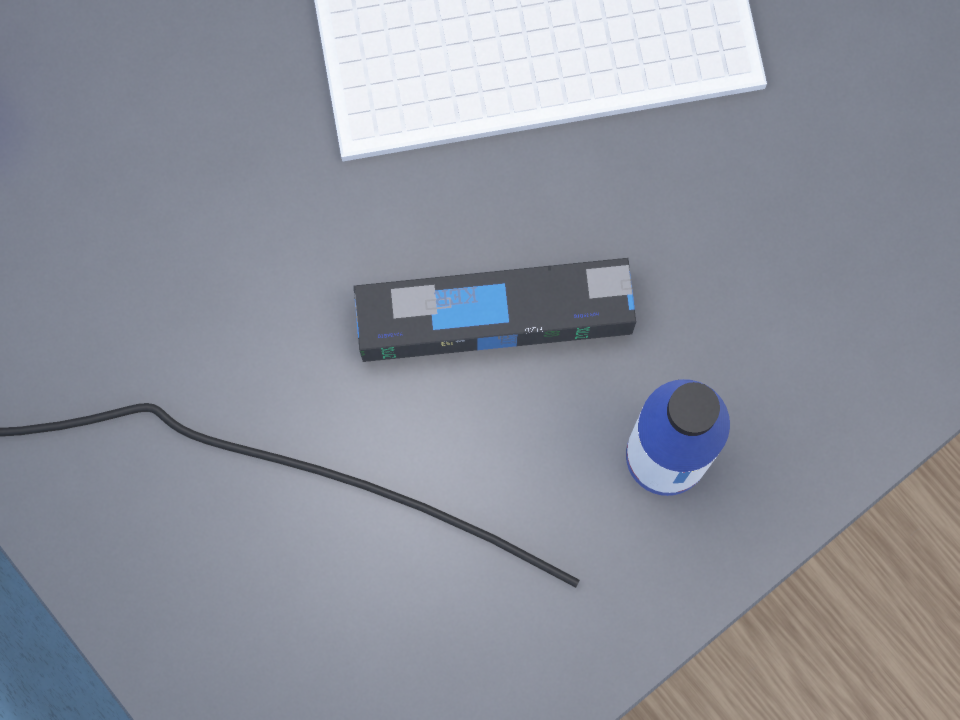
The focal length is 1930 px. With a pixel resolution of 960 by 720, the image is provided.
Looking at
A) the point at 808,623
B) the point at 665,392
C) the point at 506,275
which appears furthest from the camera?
the point at 808,623

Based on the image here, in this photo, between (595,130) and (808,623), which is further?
(808,623)

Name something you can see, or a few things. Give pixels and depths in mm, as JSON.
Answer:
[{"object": "keyboard", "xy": [522, 64], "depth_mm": 1344}]

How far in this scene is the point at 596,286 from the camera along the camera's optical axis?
128.8 cm

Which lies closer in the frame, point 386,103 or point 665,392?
point 665,392

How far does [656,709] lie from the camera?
219.9cm

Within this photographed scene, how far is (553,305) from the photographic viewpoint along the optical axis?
1285 mm

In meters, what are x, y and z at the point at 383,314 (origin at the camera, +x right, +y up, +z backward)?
(-0.064, 0.030, -1.284)

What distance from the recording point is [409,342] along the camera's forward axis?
1.280 metres

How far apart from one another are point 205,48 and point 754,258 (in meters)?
0.414

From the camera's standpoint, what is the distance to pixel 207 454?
1304 millimetres

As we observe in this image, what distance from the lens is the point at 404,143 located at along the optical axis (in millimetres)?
1336

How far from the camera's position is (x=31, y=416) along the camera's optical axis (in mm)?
1310

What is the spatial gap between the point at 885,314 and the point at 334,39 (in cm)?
42.8

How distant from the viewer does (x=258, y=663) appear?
50.21 inches

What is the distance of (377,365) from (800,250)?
303 millimetres

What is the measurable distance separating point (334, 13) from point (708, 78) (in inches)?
10.47

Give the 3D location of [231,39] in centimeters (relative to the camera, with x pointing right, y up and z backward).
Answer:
(-17.6, 22.7, -136.6)
